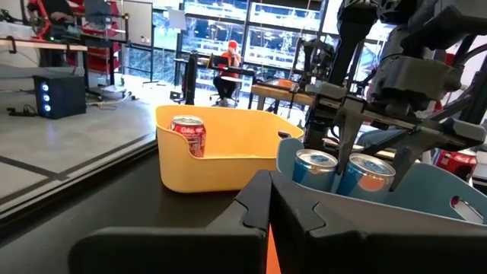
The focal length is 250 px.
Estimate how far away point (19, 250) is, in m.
0.275
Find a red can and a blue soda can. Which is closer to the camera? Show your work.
Red can: at (186, 125), depth: about 40.5 cm
Blue soda can: at (315, 164), depth: about 29.9 cm
Compare the depths: 29.9 < 40.5
Closer: blue soda can
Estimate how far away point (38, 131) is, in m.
2.513
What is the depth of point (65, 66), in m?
3.441
